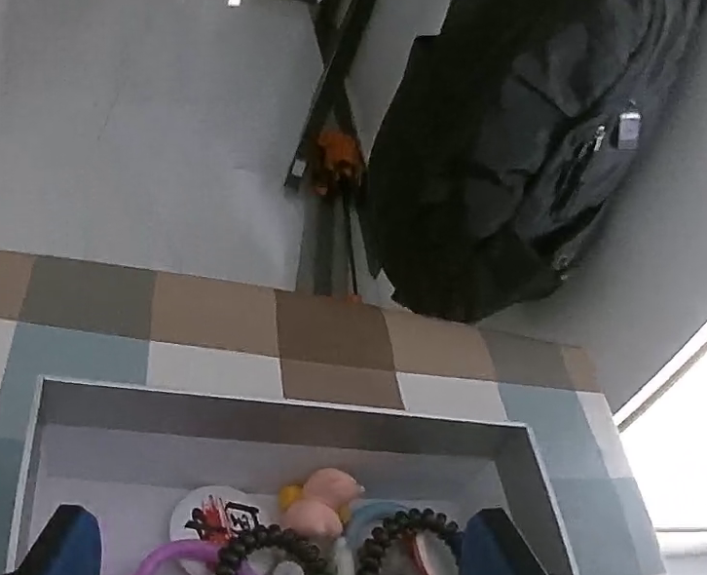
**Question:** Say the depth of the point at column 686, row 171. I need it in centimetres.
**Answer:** 44.4 centimetres

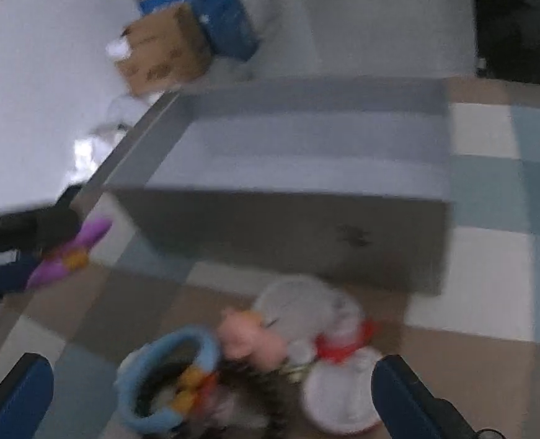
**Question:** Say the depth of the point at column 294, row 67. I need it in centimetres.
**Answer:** 128.6 centimetres

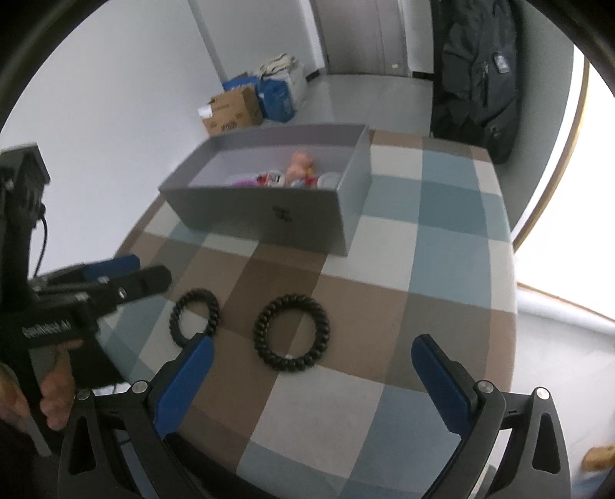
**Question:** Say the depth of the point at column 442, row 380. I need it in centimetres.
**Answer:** 7.2 centimetres

